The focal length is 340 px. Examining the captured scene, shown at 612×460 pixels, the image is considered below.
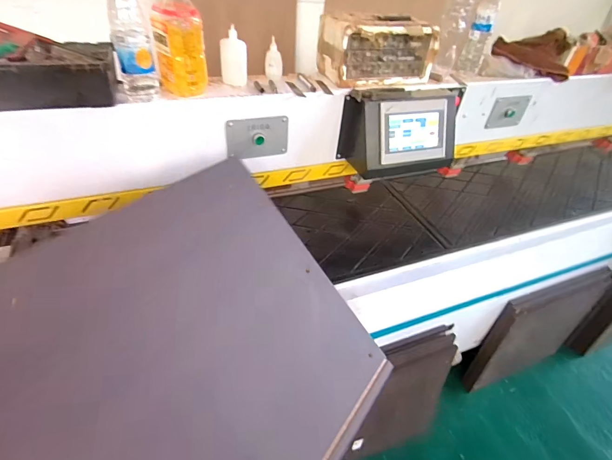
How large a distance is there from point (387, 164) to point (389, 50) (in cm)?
27.7

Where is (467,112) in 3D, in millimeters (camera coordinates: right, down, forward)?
(494, -359, 1049)

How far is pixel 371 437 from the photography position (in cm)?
138.9

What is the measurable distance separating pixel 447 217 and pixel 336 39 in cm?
78.7

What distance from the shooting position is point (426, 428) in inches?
57.37

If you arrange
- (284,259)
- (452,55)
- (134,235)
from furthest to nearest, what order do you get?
(452,55)
(284,259)
(134,235)

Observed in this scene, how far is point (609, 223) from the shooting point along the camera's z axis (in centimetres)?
164.4

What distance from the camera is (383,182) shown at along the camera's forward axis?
1420mm

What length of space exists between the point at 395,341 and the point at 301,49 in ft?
5.256

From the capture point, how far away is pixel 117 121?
0.698 m

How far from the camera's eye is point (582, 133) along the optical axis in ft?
4.432

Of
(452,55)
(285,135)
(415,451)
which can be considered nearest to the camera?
(285,135)

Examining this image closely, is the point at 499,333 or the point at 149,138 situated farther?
the point at 499,333

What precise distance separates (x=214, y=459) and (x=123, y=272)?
0.330m

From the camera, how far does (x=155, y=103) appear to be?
696 millimetres

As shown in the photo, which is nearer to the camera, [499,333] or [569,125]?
[569,125]

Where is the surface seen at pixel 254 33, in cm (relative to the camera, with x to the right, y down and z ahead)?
(-24.5, -93.3, 163.3)

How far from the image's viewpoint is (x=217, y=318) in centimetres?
62.1

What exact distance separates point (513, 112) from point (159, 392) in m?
1.224

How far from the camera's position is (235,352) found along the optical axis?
0.614 metres

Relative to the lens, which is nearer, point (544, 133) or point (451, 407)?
point (544, 133)

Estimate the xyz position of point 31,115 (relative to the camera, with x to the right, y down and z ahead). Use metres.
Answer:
(-0.518, -0.215, 0.647)

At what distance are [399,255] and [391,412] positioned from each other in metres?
0.756
